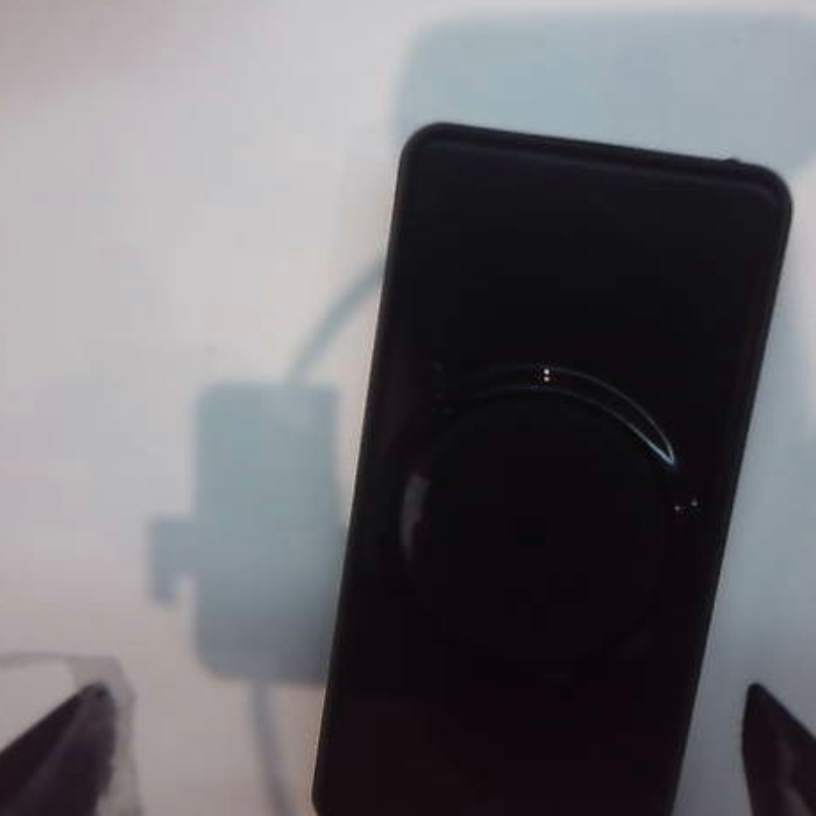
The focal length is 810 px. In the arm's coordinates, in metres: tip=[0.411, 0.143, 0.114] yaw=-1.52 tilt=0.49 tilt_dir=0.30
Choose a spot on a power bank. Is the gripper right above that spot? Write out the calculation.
Power bank: pixel (560, 461)
Going straight down, the gripper lands at: (494, 564)
Error right in the image ≈ 0.012 m
Error up in the image ≈ 0.019 m
Image right, in the arm's axes = (cos(yaw), sin(yaw)) = (cos(-1.52), sin(-1.52)) = (0.051, -0.999)
Image up, in the arm's axes = (-sin(yaw), cos(yaw)) = (0.999, 0.051)
Move = error right × image right + error up × image up = 0.012 × (0.051, -0.999) + 0.019 × (0.999, 0.051) = (0.020, -0.011) m
Target = tip + move = (0.411, 0.143) + (0.020, -0.011) = (0.431, 0.132) m
Length of the move = √(0.020² + (-0.011)²) = 0.023 m
Lined up (within 0.02 m)? 0.023 ≥ 0.02, so no
